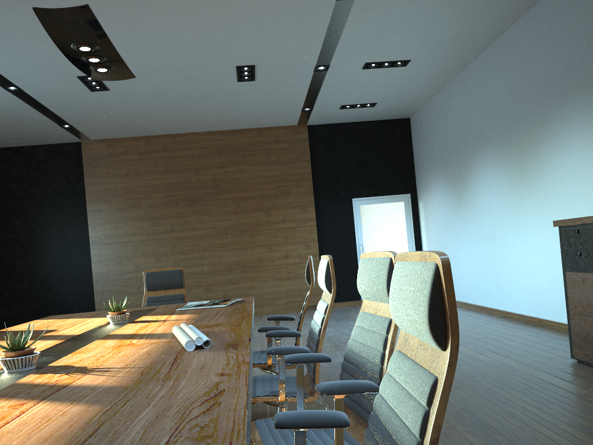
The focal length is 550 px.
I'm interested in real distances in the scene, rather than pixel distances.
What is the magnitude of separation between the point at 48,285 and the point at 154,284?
250 inches

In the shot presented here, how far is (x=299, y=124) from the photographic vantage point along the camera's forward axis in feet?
36.1

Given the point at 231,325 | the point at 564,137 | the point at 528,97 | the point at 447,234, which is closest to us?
the point at 231,325

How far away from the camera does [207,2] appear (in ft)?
18.2

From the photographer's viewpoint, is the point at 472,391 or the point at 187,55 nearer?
the point at 472,391

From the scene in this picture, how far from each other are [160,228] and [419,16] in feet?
21.1

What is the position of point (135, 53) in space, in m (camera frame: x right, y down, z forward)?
(-1.93, -2.02, 6.64)

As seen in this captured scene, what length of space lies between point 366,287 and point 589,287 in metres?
2.94

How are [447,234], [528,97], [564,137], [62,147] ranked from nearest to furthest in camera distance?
[564,137], [528,97], [447,234], [62,147]

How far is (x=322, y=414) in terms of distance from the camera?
5.07 ft

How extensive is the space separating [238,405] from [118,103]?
8060mm

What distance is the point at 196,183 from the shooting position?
1077cm

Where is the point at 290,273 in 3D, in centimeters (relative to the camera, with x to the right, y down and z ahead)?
(-12, 102, 1079)

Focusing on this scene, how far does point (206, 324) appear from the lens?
3.02 meters

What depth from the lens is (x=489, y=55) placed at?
7515 mm

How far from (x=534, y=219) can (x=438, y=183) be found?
11.1 feet

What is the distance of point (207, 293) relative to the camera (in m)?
10.6

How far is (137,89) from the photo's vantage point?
313 inches

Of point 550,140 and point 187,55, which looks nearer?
point 550,140

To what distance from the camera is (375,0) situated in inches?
230

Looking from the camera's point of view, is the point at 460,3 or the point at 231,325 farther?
the point at 460,3

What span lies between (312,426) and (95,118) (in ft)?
28.8

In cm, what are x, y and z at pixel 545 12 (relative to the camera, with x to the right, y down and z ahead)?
(273, -229, 610)
